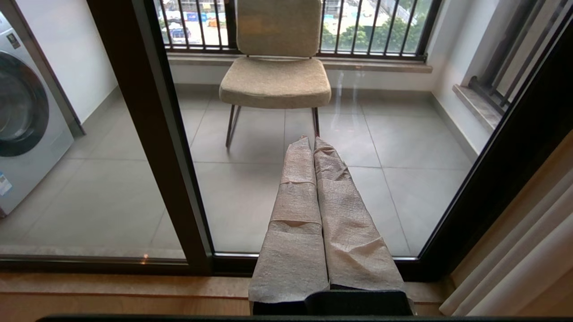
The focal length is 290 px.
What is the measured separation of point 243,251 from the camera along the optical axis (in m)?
1.20

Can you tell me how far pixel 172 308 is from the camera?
3.432 ft

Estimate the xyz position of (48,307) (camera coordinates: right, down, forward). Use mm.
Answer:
(-847, 489, 1027)

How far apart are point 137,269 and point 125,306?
130 millimetres

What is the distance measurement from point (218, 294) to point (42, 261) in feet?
2.24

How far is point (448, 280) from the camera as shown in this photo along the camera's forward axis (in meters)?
1.09

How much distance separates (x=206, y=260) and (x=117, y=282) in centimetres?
35.5

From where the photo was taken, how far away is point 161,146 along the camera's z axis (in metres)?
0.72

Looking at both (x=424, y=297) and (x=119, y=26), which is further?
(x=424, y=297)

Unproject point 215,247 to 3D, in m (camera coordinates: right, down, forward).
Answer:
(-0.294, 0.318, 1.190)

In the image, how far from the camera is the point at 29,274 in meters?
1.10

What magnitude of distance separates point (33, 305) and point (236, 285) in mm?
710

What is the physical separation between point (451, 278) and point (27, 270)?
5.258ft

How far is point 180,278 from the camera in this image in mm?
1137

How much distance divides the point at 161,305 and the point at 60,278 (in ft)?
1.36

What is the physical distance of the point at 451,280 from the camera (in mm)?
1074

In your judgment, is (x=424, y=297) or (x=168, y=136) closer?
(x=168, y=136)

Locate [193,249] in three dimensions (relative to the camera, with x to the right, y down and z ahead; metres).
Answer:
(-0.334, 0.284, 1.032)

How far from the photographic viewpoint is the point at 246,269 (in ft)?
3.83

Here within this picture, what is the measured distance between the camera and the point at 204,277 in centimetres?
114.6
